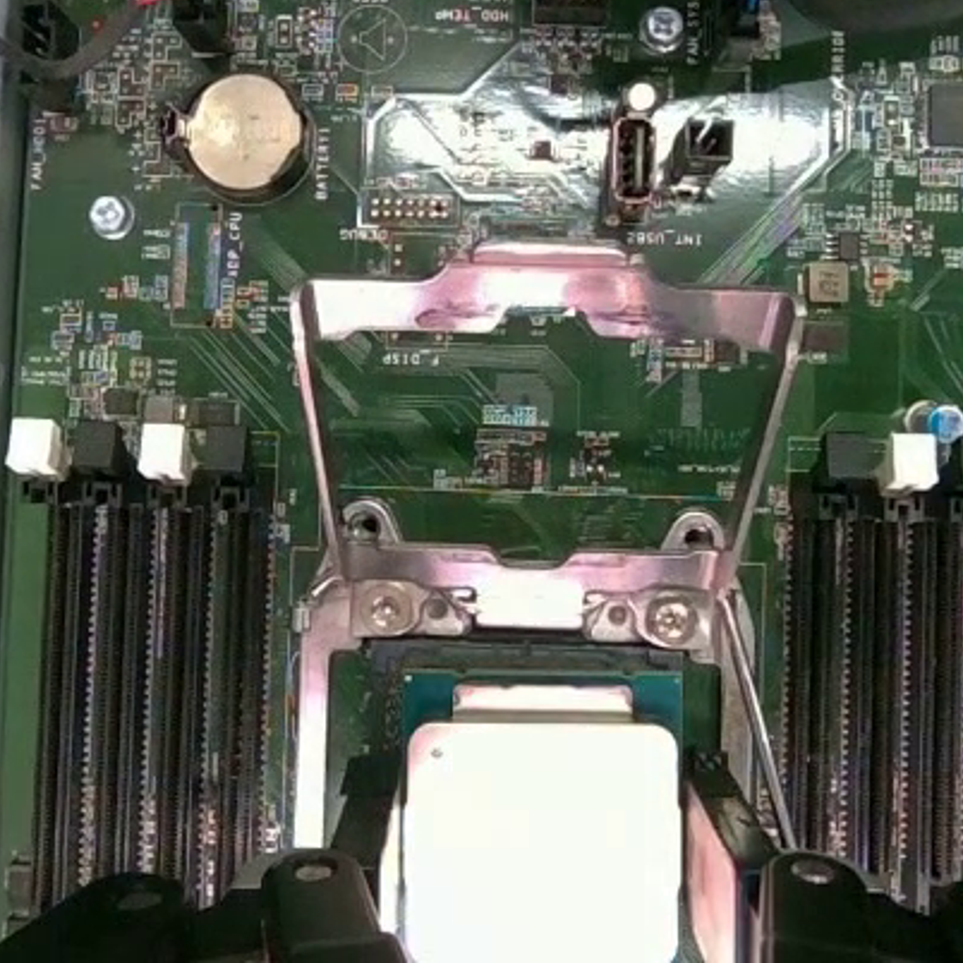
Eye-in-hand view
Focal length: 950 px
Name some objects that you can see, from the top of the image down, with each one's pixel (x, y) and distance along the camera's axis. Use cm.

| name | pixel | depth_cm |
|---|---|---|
| black memory slot | [240, 573] | 16.0 |
| black memory slot | [137, 602] | 15.9 |
| black memory slot | [928, 671] | 15.5 |
| black memory slot | [798, 676] | 15.6 |
| black memory slot | [63, 729] | 15.9 |
| black memory slot | [192, 736] | 15.8 |
| black memory slot | [168, 774] | 15.9 |
| black memory slot | [863, 779] | 15.5 |
| black memory slot | [101, 791] | 15.9 |

